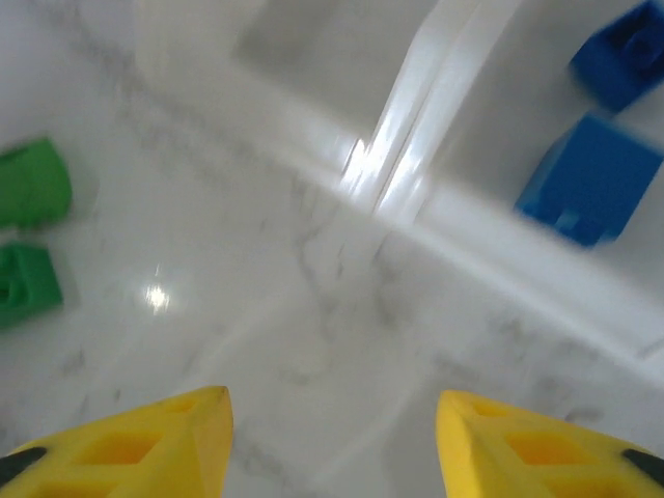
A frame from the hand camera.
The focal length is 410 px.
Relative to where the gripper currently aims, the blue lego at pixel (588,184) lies 3.6 inches to the right and 1.3 inches up.
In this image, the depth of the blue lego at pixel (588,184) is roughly 5.8 inches.
